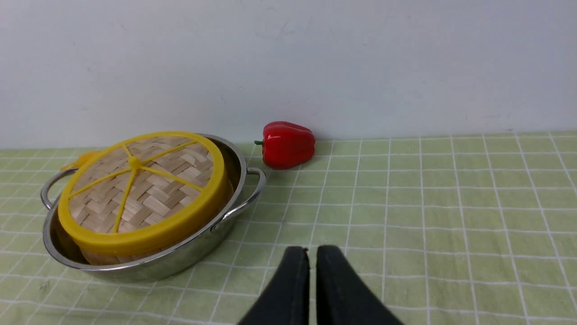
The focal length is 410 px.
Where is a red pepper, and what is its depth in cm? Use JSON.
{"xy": [287, 142], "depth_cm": 65.0}
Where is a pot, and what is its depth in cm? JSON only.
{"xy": [157, 266], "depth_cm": 49.0}
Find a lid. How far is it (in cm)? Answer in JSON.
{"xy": [141, 197], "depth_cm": 52.5}
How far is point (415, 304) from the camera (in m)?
0.448
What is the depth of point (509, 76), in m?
0.597
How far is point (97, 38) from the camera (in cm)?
67.7
